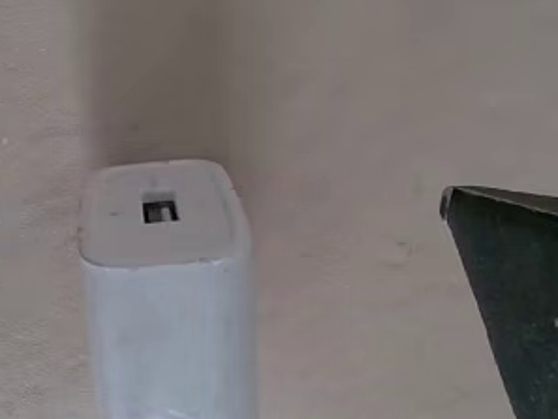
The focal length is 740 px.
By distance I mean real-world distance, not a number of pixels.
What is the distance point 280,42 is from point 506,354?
0.06m

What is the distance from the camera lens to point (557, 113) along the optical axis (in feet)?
0.49

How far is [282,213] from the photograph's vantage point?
14.1 centimetres

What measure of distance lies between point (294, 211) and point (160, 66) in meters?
0.04

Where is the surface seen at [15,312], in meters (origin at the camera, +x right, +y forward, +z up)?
(-0.050, 0.138, -0.020)

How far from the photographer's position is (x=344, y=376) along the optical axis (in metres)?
0.15

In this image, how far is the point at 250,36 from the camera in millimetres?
129

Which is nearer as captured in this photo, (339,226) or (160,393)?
(160,393)

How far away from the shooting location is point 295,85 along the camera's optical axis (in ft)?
0.44

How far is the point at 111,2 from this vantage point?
0.12 meters

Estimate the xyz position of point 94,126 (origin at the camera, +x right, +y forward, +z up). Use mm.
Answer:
(-33, 129, 15)

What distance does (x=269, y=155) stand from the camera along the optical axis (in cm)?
13.7

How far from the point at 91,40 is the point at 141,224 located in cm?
3.6

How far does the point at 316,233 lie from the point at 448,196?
37mm

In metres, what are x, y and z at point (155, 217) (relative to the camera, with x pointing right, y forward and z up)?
(-0.019, 0.110, -0.001)

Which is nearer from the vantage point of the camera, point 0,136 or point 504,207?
point 504,207

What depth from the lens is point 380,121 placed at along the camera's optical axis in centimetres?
14.0

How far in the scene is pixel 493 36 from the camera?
0.14 meters

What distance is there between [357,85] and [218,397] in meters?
0.06
